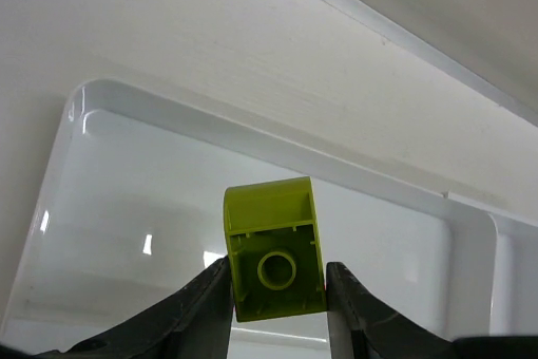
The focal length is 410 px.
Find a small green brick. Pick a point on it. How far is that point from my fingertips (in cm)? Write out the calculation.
Where the fingertips would meet: pixel (286, 269), depth ≈ 14.9 cm
Small green brick: pixel (269, 218), depth ≈ 14.0 cm
Ahead = object depth − fingertip depth = 14.0 − 14.9 = -0.9 cm
Right of the fingertips ≈ -0.5 cm
Down from the fingertips ≈ -1.8 cm
Straight-line distance = √(ahead² + right² + down²) = √((-0.9)² + (-0.5)² + (-1.8)²) = 2.1 cm
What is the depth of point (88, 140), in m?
0.20
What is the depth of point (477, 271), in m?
0.28
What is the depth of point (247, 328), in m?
0.23
